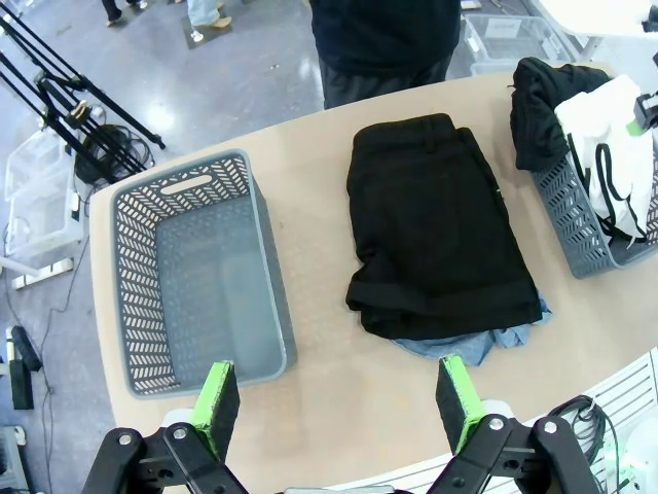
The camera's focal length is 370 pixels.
Prompt: Give me the depth of the black garment at (431, 226). [m]
Response: It's roughly 0.49 m from the lens.

Prompt: How distant is the black garment at (431, 226) from pixel (278, 455)? [m]
Response: approx 0.40 m

Prompt: How far back from the lens is pixel (233, 78)? [m]
Response: The depth is 1.75 m.

Prompt: Pixel (613, 53) — depth? [m]
Response: Looks like 1.37 m.

